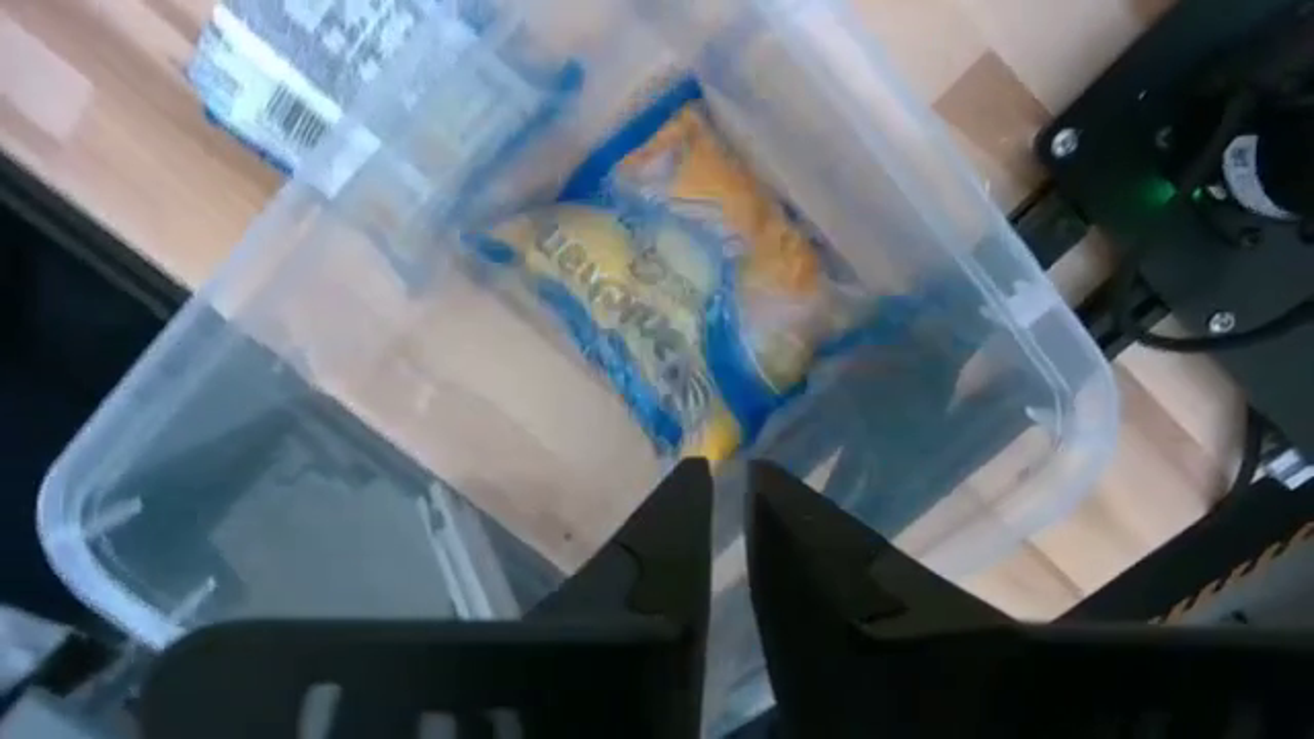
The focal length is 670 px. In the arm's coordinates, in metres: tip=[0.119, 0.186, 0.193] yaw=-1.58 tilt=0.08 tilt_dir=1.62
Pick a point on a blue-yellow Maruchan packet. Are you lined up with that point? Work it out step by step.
Blue-yellow Maruchan packet: pixel (658, 308)
Spot straight below the gripper: (732, 255)
Gap right in the image ≈ -0.032 m
Gap up in the image ≈ -0.024 m
Image right, in the arm's axes = (cos(yaw), sin(yaw)) = (cos(-1.58), sin(-1.58)) = (-0.009, -1.000)
Image up, in the arm's axes = (-sin(yaw), cos(yaw)) = (1.000, -0.009)
Move = gap right × image right + gap up × image up = -0.032 × (-0.009, -1.000) + (-0.024) × (1.000, -0.009) = (-0.024, 0.032) m
Goal = tip + move = (0.119, 0.186) + (-0.024, 0.032) = (0.095, 0.218) m
Length of the move = √((-0.024)² + 0.032²) = 0.040 m
Lined up (within 0.02 m)? 0.040 ≥ 0.02, so no
